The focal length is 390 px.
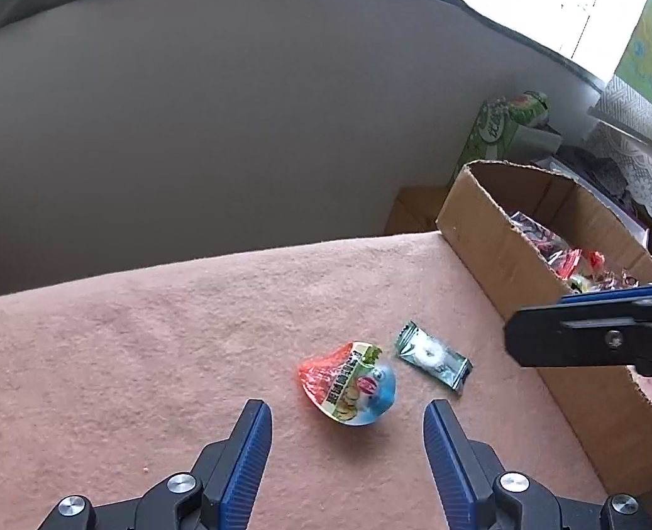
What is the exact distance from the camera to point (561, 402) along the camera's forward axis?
197mm

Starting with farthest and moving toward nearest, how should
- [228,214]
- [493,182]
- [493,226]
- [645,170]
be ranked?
1. [645,170]
2. [228,214]
3. [493,182]
4. [493,226]

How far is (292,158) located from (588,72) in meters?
0.85

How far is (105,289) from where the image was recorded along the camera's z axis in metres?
0.20

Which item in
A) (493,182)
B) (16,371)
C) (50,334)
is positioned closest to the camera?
(16,371)

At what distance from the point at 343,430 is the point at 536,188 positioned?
28.6 cm

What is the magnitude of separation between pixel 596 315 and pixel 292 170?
0.67 m

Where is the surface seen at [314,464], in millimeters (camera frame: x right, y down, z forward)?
(-6, 88, 155)

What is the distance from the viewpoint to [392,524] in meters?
0.14

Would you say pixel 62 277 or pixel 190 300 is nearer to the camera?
pixel 190 300

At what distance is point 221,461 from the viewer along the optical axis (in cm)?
8.3

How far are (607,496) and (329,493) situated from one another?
0.17 m

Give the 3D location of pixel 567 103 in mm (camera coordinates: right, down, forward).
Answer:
(649, -468, 849)

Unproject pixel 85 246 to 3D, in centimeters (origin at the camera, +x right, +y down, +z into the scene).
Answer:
(-44.8, -4.7, 62.1)

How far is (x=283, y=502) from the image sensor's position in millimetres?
139

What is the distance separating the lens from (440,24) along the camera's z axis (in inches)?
23.58

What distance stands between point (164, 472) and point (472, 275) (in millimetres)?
240

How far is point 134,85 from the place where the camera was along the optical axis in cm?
48.4

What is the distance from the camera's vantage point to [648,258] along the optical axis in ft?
0.85

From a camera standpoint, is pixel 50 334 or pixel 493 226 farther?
pixel 493 226

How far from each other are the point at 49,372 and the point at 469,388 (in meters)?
0.23

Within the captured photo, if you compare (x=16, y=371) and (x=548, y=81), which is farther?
(x=548, y=81)

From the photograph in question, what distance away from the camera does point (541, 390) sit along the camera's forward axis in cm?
20.7
